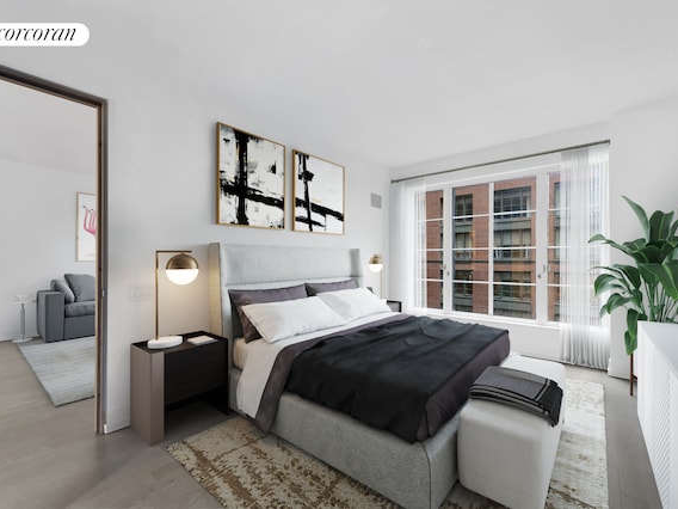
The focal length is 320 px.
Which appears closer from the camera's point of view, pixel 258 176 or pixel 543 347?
pixel 258 176

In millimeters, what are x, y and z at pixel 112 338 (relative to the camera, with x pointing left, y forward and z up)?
(1679, 2395, -626)

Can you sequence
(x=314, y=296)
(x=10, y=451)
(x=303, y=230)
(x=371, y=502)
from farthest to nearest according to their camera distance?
(x=303, y=230)
(x=314, y=296)
(x=10, y=451)
(x=371, y=502)

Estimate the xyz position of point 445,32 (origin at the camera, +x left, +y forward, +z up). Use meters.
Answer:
(-0.73, 2.18, 1.51)

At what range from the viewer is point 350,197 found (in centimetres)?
465

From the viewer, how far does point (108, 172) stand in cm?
236

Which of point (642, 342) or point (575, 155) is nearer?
point (642, 342)

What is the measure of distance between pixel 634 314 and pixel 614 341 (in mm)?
730

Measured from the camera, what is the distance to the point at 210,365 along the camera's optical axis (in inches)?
99.6

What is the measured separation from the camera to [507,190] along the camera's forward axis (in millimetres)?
4482

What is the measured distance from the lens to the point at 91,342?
4.71 m

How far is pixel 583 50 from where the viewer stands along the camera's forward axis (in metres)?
2.37

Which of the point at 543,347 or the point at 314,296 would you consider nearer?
the point at 314,296

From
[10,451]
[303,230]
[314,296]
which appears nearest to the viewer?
[10,451]

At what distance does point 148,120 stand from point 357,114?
6.43ft

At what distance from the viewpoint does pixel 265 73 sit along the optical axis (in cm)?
268

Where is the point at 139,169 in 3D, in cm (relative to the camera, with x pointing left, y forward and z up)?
(156, 252, 67)

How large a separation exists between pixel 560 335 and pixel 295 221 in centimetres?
347

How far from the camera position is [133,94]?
2.50m

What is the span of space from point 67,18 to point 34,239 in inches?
180

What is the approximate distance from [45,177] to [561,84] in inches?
281

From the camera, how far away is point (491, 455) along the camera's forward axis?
1593 mm

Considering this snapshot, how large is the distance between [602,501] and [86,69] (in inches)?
162
